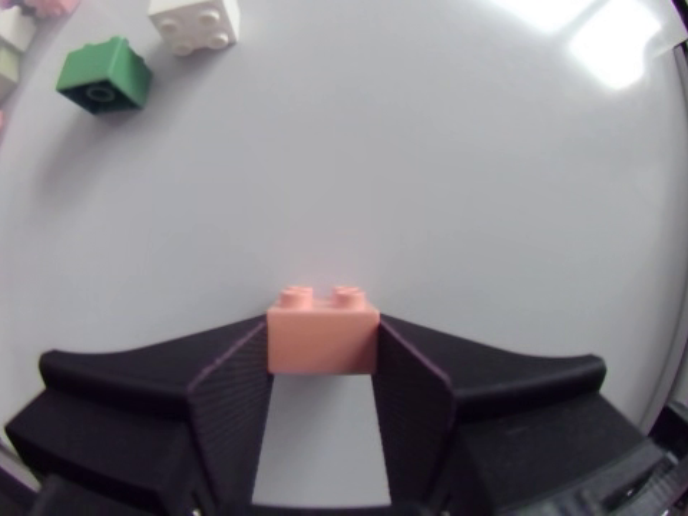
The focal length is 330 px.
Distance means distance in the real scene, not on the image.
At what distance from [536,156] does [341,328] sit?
0.118 m

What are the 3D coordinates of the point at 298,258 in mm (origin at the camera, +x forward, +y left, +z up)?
(118, 16, 0)

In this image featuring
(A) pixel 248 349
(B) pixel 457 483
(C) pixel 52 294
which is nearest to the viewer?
(B) pixel 457 483

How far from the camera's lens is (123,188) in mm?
111

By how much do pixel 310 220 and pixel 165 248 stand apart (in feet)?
0.192

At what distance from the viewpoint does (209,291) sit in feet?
0.378

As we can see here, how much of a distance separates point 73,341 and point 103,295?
0.033 m

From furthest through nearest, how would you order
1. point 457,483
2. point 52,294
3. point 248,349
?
1. point 52,294
2. point 248,349
3. point 457,483

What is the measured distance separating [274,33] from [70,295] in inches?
5.95

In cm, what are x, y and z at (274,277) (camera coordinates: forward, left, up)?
(11.7, 2.5, -0.7)

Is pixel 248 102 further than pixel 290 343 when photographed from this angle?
Yes

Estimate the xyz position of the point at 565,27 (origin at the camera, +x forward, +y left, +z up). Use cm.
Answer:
(13.0, -14.5, 13.9)

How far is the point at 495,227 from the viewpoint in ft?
0.409

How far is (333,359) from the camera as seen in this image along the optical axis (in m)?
0.089

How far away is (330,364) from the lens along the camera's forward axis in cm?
8.9

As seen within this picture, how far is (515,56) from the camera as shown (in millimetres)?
126

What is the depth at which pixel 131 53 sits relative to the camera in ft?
0.294

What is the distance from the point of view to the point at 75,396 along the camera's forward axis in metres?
0.036

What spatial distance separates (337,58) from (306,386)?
13.4 centimetres

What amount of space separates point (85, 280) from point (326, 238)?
4.28 inches

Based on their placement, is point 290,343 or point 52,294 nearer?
point 290,343

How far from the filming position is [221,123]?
0.375 ft
